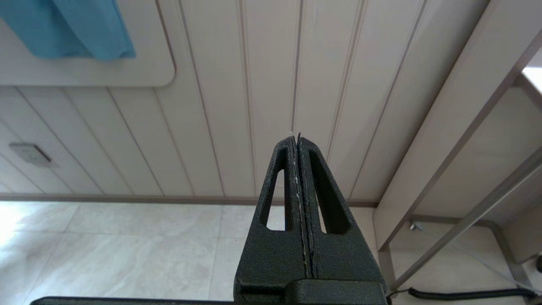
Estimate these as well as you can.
Is it the case that point 443,41 is closer to the camera than point 225,210? Write 1 for yes and 0 for no. Answer: 1
What is the distance between the camera and point 501,239? (in centimetres) Digits only. Answer: 96.6
Find the distance between point 477,254 and the camera. (in centimetres) Digits only. Answer: 93.7
Tell me how far into the scene point 121,200 sits, measured from the camera. (in centimetres) Digits only. Answer: 103.4
Guess how far point 526,200 is from the lens. (in centimetres) Digits only. Answer: 86.6
What distance is point 503,257 from the camera at? (in centimetres) Digits only. Answer: 93.1
Could you tell me how far apart point 477,254 and point 443,41 really are? (in centimetres) Digits only. Answer: 76.6
